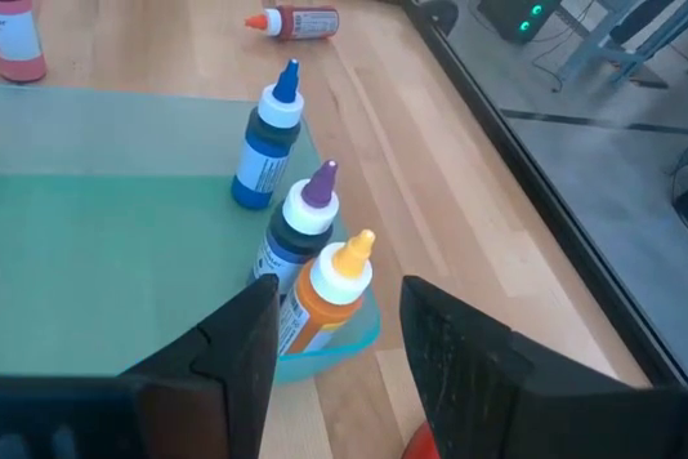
Question: Swiping the pink bottle at <23, 43> away from the gripper: right or left, from the camera's view?
[A] right
[B] left
Answer: [B]

Question: With image x growing to the right, if the target is the pink bottle at <23, 43> and the gripper is at the yellow-orange bottle at <324, 301>, is the error (target x minus gripper x) negative or positive?
[A] negative
[B] positive
Answer: [A]

Question: Scanning the photo from top to bottom, do you reach the blue-tipped bottle at <272, 129> before the yellow-orange bottle at <324, 301>?
[A] yes
[B] no
Answer: [A]

